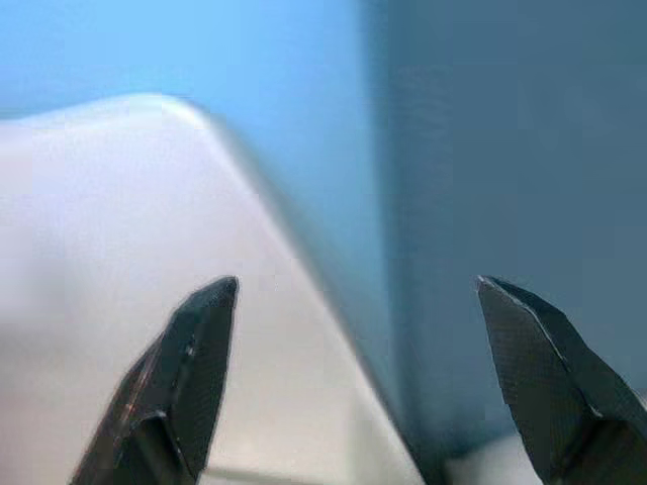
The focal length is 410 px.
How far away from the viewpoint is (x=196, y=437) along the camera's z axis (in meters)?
0.081

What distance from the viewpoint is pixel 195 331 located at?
0.083 meters

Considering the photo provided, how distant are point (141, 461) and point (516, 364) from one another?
8.0 cm

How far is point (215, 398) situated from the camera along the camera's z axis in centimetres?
9.4

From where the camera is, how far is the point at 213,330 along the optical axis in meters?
0.089

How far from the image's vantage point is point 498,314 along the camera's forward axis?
0.333 ft

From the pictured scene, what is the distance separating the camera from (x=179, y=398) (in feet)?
0.234

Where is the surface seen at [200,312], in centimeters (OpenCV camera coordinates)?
(-2.6, 1.6, 8.8)

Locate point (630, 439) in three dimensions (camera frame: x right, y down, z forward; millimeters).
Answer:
(49, 32, 66)

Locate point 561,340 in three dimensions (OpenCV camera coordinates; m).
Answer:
(0.048, 0.020, 0.082)

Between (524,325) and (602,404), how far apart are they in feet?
0.074

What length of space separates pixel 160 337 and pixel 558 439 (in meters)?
0.083

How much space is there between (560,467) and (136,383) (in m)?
0.082

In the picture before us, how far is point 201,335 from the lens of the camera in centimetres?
8.4

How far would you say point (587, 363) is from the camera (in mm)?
77

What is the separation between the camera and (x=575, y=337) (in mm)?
83
